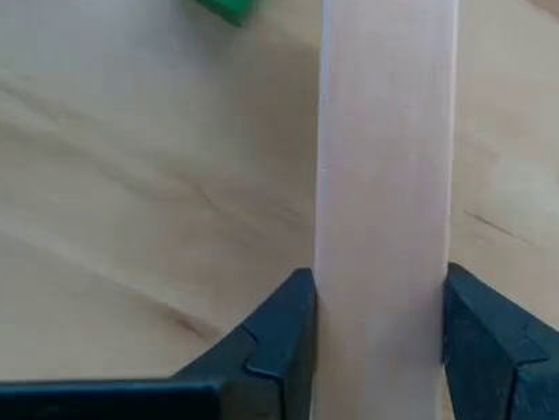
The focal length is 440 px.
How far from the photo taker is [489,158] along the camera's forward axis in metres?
0.134

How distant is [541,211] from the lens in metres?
0.137

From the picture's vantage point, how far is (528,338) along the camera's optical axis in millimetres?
66

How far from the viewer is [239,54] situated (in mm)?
131

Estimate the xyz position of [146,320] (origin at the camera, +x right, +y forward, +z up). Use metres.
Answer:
(-0.040, 0.141, -0.034)

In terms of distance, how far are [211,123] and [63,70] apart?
43mm

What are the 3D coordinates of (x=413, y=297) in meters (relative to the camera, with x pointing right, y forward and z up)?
(0.030, 0.097, -0.020)

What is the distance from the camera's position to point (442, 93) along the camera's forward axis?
3.71 inches

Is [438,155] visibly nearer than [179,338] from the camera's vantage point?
Yes

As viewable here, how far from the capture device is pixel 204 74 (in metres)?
0.132

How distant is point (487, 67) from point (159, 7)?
0.325 feet

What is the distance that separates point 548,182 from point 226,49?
11.0 centimetres

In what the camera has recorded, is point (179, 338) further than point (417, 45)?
Yes

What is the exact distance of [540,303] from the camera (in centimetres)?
14.1

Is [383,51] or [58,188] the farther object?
[58,188]

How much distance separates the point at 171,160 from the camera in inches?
5.31

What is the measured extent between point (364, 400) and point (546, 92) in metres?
0.109

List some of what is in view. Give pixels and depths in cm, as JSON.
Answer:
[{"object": "tan bar", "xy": [383, 197], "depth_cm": 9.6}]
